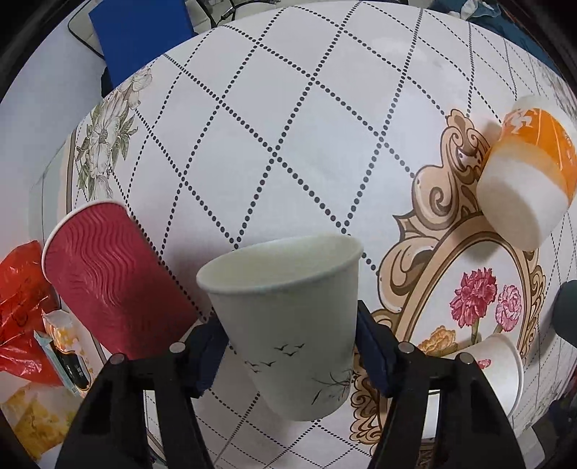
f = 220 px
How far from the table at (289, 108) is the point at (258, 307)? Report lengths in inches. Leave out the unit. If it isn't there, say missing.
=> 5.3
depth check: the point at (361, 202) vs the point at (148, 162), which is farther
=> point at (148, 162)
